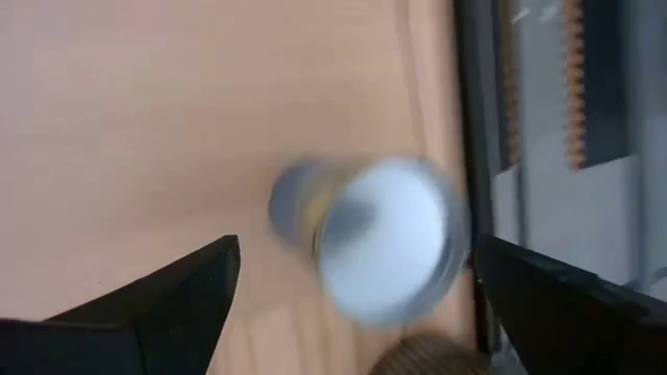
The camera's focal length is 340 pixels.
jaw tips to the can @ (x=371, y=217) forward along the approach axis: 1.6 in
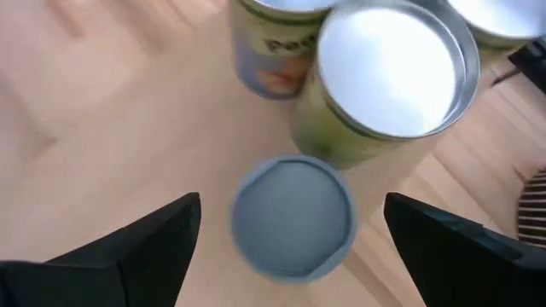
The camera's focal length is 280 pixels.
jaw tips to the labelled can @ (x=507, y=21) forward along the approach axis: 1.6 in
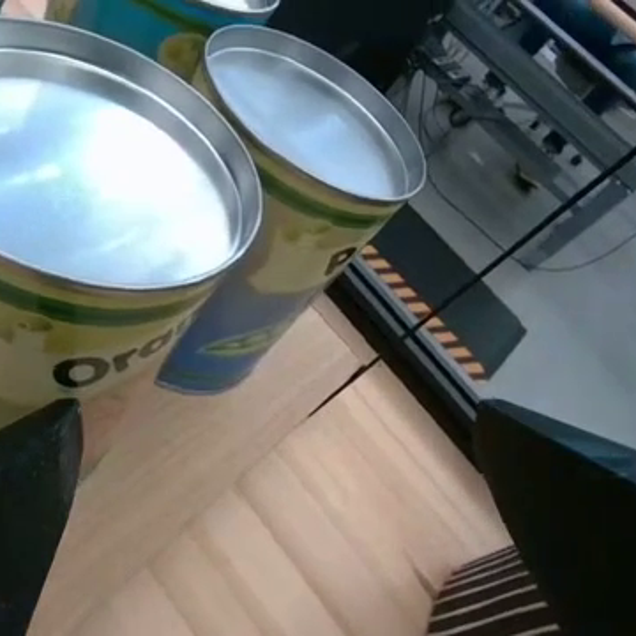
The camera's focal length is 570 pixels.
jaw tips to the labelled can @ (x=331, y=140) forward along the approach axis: 2.7 in
